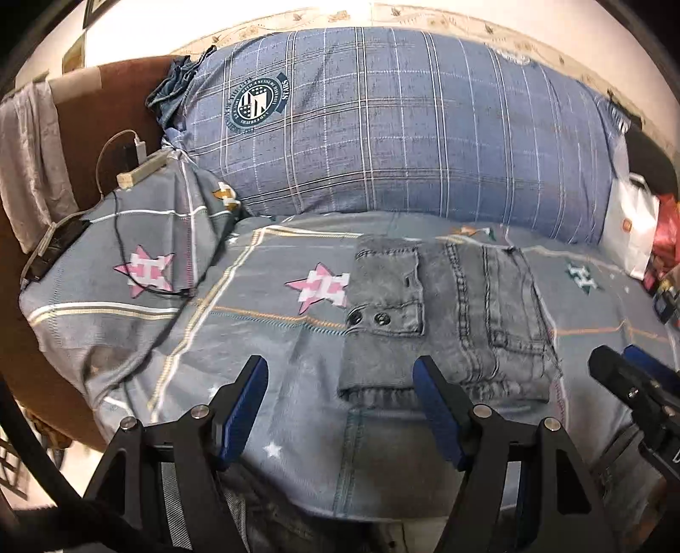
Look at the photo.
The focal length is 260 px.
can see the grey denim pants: Y
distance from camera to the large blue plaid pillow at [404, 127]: 445 millimetres
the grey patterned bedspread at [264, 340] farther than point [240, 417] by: 214 millimetres
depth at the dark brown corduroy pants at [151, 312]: Can't see any dark brown corduroy pants
